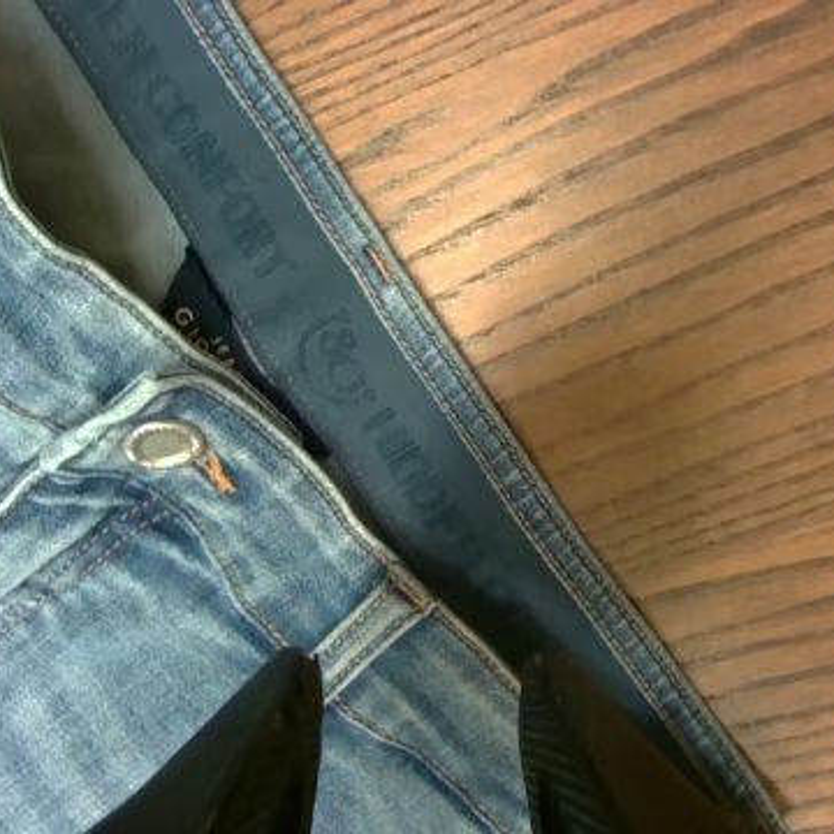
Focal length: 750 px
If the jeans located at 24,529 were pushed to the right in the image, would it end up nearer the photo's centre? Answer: yes
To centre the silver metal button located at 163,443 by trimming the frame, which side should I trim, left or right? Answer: right
